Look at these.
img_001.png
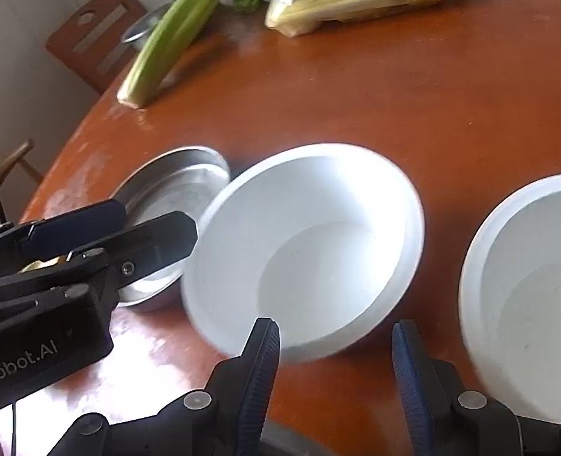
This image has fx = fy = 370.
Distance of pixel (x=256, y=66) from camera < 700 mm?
Yes.
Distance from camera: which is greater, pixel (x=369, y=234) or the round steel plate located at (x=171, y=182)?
Ranking pixel (x=369, y=234) and the round steel plate located at (x=171, y=182) by depth, the farther comes out as the round steel plate located at (x=171, y=182).
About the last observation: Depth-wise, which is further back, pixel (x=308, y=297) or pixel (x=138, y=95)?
Checking pixel (x=308, y=297) against pixel (x=138, y=95), the farther from the camera turns out to be pixel (x=138, y=95).
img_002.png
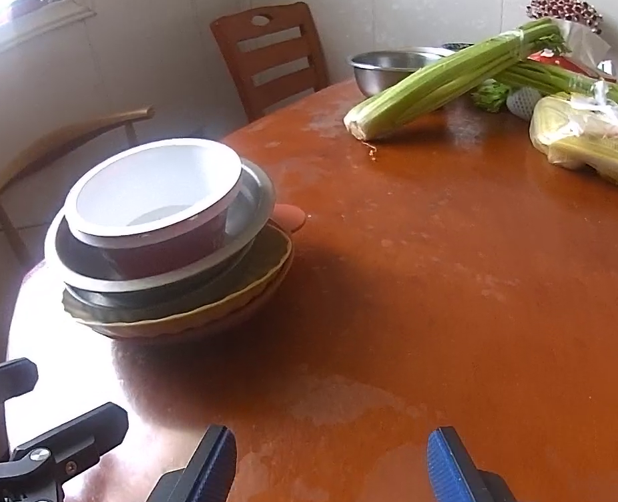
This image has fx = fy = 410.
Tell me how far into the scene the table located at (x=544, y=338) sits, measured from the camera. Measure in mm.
From the lens, the table located at (x=544, y=338) is about 214 mm away.
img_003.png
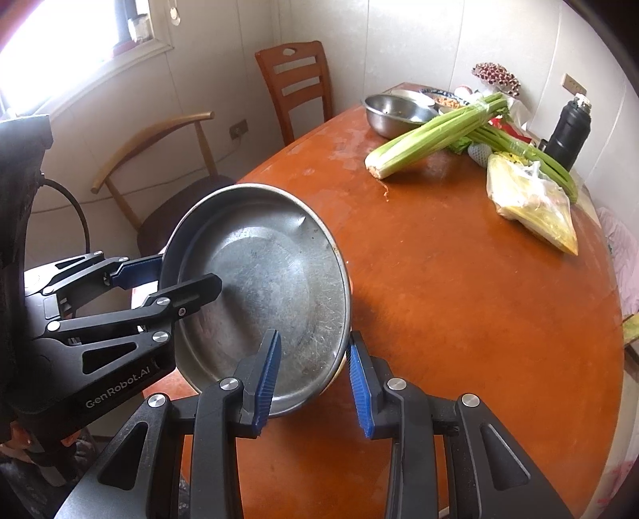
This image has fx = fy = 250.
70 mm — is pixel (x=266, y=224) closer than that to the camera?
No.
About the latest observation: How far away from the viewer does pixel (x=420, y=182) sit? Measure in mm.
The camera's distance to pixel (x=420, y=182) comes out to 355 mm.
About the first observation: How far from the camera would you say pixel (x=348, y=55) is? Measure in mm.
As far as I can tell, pixel (x=348, y=55) is 328 mm from the camera.
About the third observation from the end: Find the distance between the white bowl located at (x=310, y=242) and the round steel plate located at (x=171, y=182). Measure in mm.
Straight-line distance, the white bowl located at (x=310, y=242) to the round steel plate located at (x=171, y=182): 158 mm.
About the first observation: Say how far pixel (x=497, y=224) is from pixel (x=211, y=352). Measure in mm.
The distance separating pixel (x=497, y=224) and pixel (x=211, y=352) is roughly 162 mm.
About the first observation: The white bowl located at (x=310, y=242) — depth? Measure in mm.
As far as I can tell, the white bowl located at (x=310, y=242) is 205 mm from the camera.
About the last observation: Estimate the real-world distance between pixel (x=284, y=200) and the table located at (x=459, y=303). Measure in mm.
The distance of pixel (x=284, y=200) from the table located at (x=459, y=303) is about 225 mm.
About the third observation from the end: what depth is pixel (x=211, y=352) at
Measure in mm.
From where the picture was taken, pixel (x=211, y=352) is about 203 mm away.
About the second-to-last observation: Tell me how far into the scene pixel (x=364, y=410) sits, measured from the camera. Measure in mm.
The estimated depth of pixel (x=364, y=410) from the camera is 191 mm.
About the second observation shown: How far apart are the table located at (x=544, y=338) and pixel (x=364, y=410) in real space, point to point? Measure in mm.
In the real scene, the table located at (x=544, y=338) and pixel (x=364, y=410) are separated by 119 mm, point to point.
